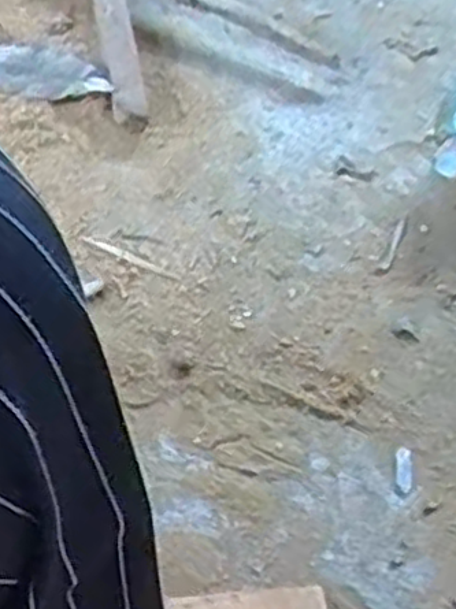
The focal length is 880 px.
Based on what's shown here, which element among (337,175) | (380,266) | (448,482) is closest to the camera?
(448,482)

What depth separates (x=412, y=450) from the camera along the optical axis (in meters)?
0.65

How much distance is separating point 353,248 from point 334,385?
0.524ft

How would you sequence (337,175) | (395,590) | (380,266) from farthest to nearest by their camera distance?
1. (337,175)
2. (380,266)
3. (395,590)

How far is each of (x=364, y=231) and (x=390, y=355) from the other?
0.469ft

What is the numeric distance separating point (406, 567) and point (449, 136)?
1.339ft

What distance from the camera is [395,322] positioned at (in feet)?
2.43

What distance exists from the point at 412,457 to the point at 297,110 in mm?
420

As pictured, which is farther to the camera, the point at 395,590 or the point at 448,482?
the point at 448,482

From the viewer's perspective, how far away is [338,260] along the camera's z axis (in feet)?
2.60

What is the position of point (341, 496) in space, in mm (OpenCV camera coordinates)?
(80, 136, 621)

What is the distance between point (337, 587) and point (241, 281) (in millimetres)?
302

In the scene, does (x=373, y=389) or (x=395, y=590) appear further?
(x=373, y=389)

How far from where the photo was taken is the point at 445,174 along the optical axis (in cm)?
83.6

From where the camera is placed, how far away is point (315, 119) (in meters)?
0.91

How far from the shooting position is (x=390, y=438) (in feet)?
2.14

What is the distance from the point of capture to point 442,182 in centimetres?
86.4

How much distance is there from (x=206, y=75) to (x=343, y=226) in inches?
10.45

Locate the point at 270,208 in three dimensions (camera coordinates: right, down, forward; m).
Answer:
(0.037, -0.084, 0.842)

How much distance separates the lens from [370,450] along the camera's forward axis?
2.114 feet

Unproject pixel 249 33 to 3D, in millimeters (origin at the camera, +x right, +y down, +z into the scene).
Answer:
(20, -280, 996)

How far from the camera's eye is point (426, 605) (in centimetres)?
56.5
